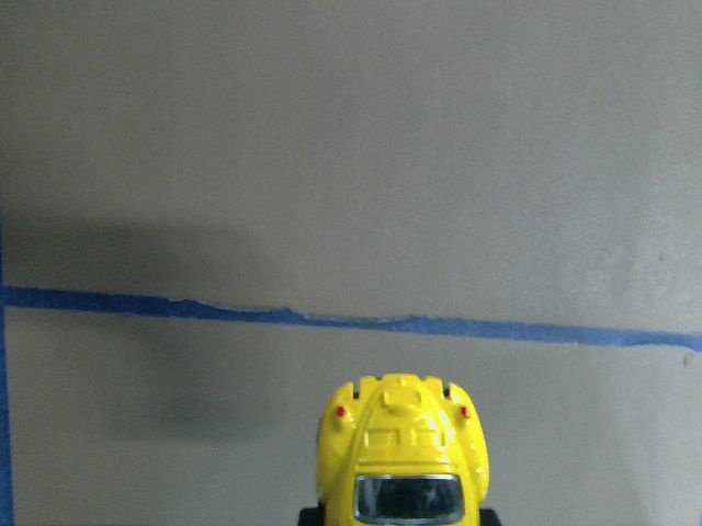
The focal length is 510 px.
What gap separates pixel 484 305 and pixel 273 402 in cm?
11.9

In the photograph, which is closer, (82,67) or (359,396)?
(359,396)

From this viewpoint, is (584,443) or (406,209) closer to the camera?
(406,209)

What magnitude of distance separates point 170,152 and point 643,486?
312mm

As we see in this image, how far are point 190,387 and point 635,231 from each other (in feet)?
0.789

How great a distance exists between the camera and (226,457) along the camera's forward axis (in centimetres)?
26.3

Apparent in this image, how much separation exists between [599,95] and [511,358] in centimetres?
13.8

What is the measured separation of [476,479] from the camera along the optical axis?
0.449 feet

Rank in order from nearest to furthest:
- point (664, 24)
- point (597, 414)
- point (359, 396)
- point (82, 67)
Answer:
point (359, 396) < point (82, 67) < point (664, 24) < point (597, 414)

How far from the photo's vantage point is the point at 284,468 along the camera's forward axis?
26.6 centimetres

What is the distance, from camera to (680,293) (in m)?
0.270

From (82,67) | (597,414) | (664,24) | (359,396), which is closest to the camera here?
(359,396)

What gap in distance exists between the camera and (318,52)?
23.2cm

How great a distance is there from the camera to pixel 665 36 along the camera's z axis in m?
0.246

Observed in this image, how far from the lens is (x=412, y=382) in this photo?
145 mm

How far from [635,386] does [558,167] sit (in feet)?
0.424

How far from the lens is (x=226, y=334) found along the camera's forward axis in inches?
9.88

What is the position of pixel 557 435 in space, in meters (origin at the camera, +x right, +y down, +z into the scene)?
(0.112, 0.096, 0.278)

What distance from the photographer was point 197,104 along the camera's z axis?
23.0 cm

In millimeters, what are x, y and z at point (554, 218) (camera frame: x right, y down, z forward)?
(102, -22, 255)

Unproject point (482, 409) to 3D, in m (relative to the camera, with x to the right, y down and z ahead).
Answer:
(0.069, 0.079, 0.269)

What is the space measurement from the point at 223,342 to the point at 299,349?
0.038 m

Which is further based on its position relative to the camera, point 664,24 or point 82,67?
point 664,24
